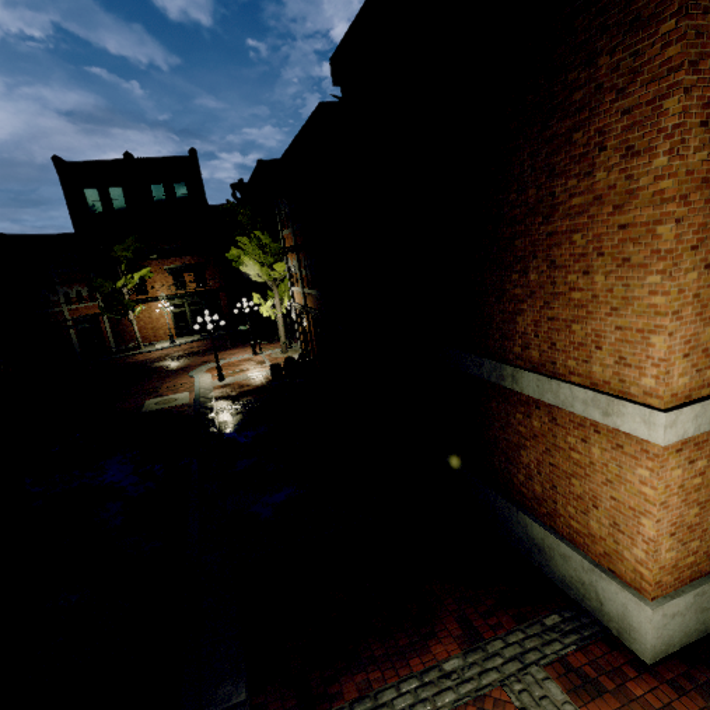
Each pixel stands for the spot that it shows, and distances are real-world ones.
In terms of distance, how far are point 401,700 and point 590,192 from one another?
677cm

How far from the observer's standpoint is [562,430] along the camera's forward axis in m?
6.53

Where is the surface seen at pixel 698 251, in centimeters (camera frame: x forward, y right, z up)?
(466, 357, 107)

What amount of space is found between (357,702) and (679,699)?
12.9ft

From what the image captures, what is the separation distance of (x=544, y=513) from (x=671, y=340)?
12.3 feet

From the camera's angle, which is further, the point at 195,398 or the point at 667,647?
the point at 195,398

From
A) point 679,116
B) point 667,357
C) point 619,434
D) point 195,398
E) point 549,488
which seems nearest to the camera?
point 679,116

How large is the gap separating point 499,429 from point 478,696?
13.6 feet

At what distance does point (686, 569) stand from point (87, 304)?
41763mm

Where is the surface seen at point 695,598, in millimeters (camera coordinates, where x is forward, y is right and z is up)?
(5615, 4470, -3221)

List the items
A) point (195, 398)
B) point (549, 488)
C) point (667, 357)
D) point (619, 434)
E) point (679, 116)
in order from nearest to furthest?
point (679, 116)
point (667, 357)
point (619, 434)
point (549, 488)
point (195, 398)

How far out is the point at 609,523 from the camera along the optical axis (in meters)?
5.93

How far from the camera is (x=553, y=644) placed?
19.7 feet

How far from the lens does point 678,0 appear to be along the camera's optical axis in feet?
13.7

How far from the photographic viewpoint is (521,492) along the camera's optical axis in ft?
25.5

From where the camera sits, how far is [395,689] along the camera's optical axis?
5.69 m

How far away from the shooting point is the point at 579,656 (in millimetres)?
5806

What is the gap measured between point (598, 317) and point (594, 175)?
1660 millimetres

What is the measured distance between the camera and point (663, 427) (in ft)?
15.9

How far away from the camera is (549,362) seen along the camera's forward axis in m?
6.54

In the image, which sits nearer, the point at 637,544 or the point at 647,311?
the point at 647,311

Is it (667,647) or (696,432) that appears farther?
(667,647)

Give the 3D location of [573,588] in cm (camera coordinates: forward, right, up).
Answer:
(673, 340, -367)
